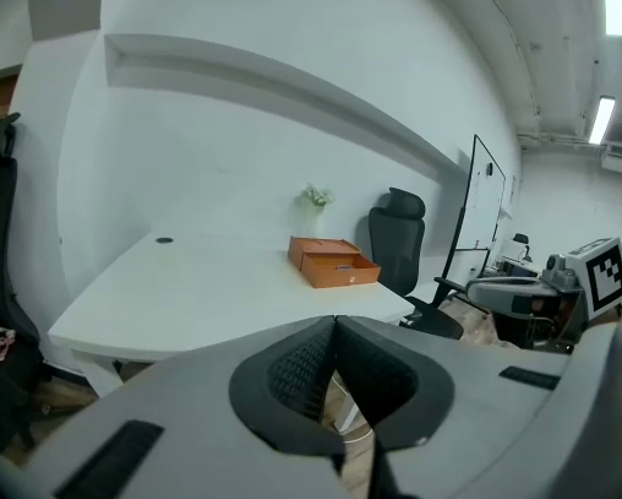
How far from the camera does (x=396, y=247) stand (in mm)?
1048

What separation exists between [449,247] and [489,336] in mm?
1190

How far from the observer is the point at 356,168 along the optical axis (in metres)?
0.895

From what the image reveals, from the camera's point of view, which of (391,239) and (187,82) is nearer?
(187,82)

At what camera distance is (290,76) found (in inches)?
21.05

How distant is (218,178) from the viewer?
656 millimetres

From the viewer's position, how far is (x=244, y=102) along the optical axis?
0.577m

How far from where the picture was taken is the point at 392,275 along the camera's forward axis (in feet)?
3.517

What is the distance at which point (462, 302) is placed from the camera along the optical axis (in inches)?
88.52

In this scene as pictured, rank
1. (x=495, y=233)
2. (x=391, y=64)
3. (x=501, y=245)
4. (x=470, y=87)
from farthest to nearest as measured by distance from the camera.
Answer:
1. (x=501, y=245)
2. (x=495, y=233)
3. (x=470, y=87)
4. (x=391, y=64)

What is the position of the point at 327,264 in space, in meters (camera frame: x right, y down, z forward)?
(0.057, 0.052, 0.639)

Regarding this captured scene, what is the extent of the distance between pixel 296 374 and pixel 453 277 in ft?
7.860

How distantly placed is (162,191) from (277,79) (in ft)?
2.043

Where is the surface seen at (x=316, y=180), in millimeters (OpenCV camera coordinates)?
(22, -322, 829)

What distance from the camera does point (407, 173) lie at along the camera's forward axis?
106.5 centimetres

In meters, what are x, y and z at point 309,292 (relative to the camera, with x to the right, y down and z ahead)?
(-0.006, 0.110, 0.472)

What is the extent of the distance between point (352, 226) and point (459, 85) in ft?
5.055

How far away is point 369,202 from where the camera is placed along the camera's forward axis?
3.316 ft

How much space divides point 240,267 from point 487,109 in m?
2.755

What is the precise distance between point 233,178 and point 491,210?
7.744ft

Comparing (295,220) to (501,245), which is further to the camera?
(501,245)

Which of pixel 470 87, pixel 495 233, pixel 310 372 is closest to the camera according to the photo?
pixel 310 372

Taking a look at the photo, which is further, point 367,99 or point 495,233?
point 495,233
